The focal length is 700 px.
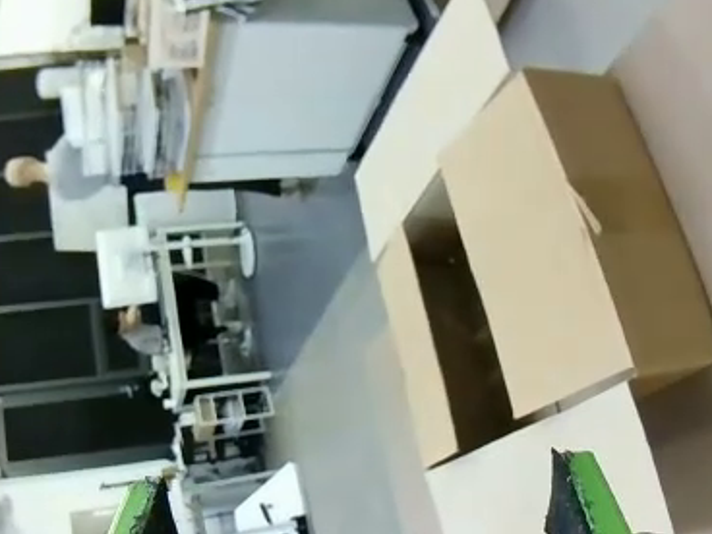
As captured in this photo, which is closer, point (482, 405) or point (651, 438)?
point (651, 438)

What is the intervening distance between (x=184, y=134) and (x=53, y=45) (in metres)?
3.69

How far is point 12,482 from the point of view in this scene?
4568 mm

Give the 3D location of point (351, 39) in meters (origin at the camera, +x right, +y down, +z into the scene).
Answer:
(-0.014, -0.835, 2.511)

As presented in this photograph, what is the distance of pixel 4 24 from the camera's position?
5.04 meters

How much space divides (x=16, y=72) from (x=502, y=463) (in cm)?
615.4

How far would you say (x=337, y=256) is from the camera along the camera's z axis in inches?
137.34

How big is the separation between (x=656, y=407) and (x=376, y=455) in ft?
8.94

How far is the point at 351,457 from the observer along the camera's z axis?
3.45 metres

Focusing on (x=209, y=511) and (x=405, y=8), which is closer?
(x=405, y=8)

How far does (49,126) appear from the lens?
553.6 cm

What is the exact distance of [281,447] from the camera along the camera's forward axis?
15.206ft

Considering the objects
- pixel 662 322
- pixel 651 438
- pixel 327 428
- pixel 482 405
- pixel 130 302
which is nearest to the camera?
pixel 662 322

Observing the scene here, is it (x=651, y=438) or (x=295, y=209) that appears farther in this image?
(x=295, y=209)

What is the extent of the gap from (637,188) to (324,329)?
3236 mm

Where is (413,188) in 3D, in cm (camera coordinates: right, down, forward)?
(5.8, -7.9, 71.2)

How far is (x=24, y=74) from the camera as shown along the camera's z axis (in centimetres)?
558.2

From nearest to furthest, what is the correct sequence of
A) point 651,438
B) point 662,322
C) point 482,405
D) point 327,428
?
point 662,322
point 651,438
point 482,405
point 327,428

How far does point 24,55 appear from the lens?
5432 millimetres

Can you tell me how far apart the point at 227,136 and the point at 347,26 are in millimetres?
685

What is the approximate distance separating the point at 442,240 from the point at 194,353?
4666 millimetres

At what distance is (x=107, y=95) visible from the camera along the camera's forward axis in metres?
2.91

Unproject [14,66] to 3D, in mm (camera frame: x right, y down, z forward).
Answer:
(-2971, -1811, 5570)
